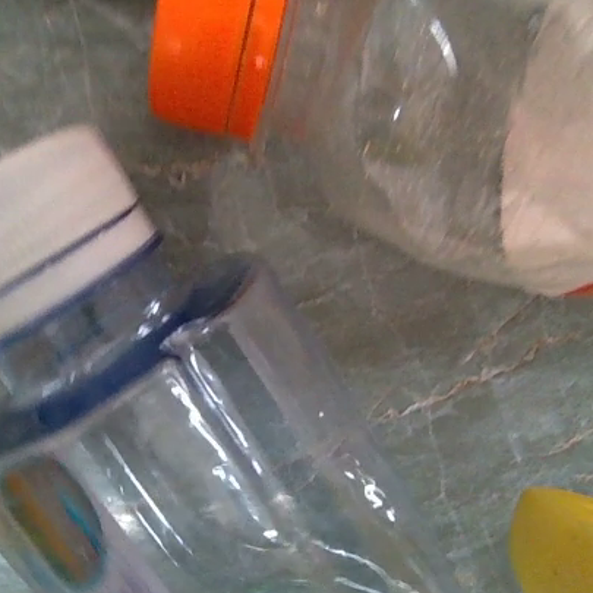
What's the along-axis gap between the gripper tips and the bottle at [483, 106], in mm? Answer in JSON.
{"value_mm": 10}
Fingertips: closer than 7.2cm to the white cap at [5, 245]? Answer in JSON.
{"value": true}
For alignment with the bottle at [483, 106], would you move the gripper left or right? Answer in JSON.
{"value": "right"}
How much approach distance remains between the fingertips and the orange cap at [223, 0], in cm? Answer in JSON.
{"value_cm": 1.6}
